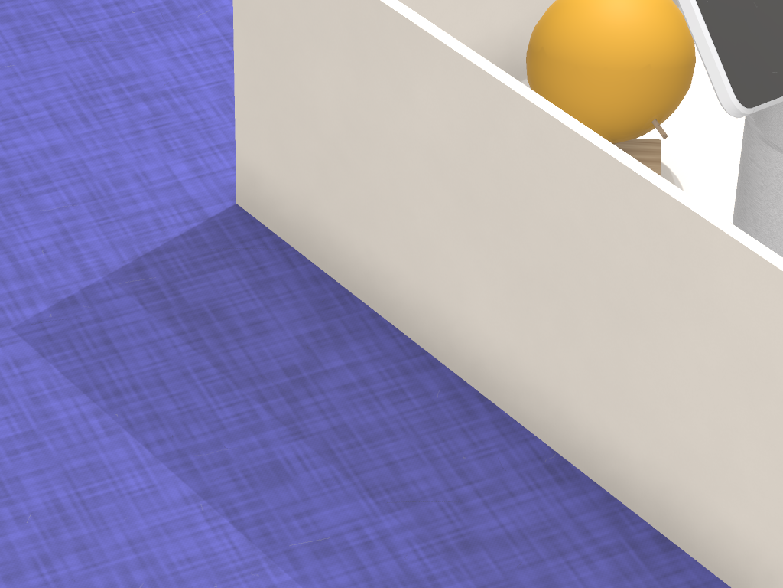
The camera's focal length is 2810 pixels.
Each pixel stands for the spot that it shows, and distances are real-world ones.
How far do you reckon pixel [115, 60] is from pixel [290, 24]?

approx. 0.2 m

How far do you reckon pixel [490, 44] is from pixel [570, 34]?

approx. 0.1 m

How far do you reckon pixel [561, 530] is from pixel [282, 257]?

approx. 0.2 m

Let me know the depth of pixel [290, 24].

approx. 1.3 m

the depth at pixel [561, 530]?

approx. 1.2 m

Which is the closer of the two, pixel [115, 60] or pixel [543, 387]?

pixel [543, 387]

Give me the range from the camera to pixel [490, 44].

approx. 1.4 m

